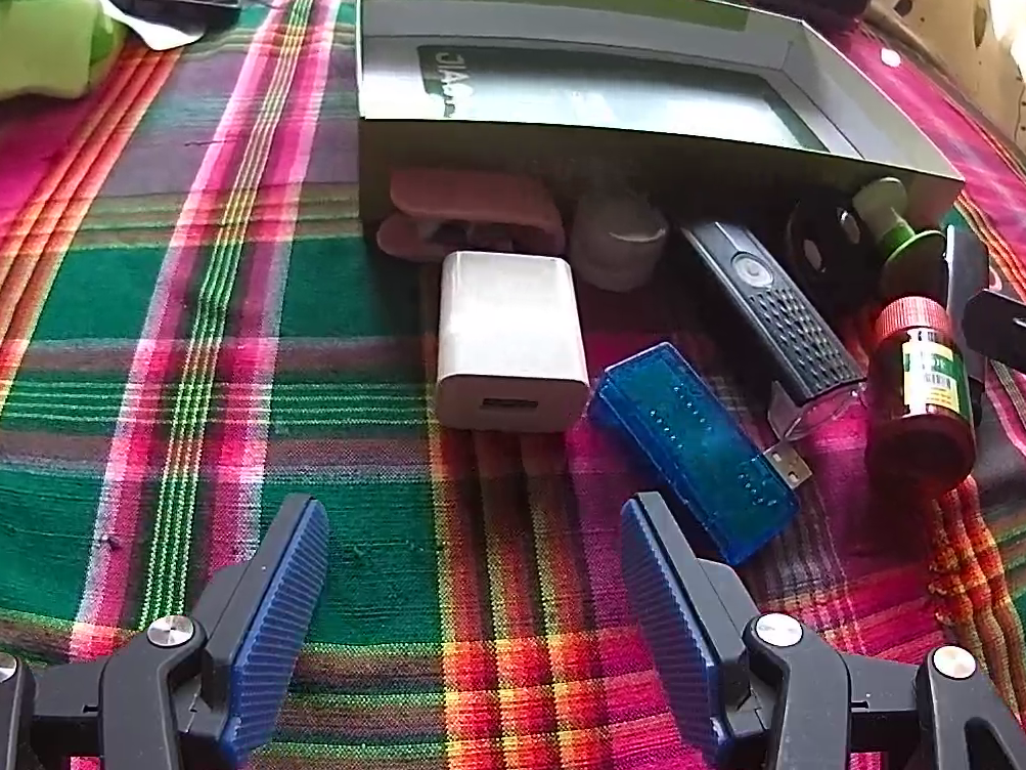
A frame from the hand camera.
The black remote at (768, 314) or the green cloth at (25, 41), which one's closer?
black remote

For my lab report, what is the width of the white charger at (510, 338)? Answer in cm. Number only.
3.2

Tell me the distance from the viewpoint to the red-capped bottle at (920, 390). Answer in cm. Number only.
12.7

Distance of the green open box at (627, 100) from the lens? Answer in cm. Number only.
25.3

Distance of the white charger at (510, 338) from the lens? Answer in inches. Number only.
5.4

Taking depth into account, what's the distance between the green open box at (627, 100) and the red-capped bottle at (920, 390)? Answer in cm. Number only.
17.7

